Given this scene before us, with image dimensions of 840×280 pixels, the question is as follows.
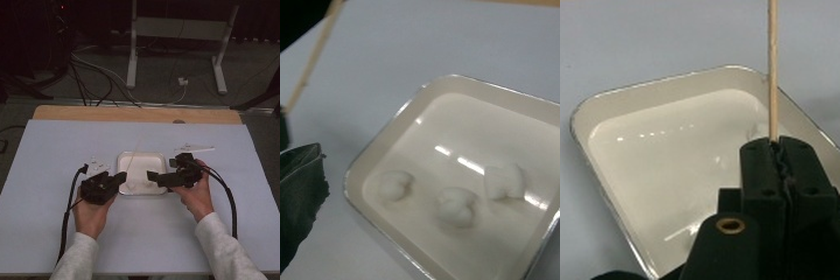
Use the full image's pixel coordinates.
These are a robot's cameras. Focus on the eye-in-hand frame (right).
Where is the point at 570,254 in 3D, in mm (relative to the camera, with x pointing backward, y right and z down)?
(-182, -63, 57)

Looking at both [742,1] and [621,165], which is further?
[742,1]

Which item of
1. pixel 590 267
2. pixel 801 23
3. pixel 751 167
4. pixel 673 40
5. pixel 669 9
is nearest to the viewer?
pixel 751 167

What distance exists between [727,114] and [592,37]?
13.2 centimetres

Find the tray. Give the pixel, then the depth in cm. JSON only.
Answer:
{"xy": [654, 149], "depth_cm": 23.4}

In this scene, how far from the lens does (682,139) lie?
0.24 m

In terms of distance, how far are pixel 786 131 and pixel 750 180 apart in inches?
7.47

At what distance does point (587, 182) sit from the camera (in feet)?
0.69

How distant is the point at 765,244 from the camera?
7.6 cm

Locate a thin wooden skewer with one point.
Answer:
(771,40)

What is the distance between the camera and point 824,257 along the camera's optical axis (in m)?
0.07

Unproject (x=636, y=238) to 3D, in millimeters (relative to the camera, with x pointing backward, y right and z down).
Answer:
(-185, -32, 50)

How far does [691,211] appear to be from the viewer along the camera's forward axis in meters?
0.21

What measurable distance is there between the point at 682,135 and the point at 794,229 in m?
0.17

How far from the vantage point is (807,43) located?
0.36 m

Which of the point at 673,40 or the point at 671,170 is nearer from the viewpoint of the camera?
the point at 671,170

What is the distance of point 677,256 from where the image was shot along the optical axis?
18.7 centimetres

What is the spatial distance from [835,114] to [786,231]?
0.24 meters

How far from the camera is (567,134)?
234 mm
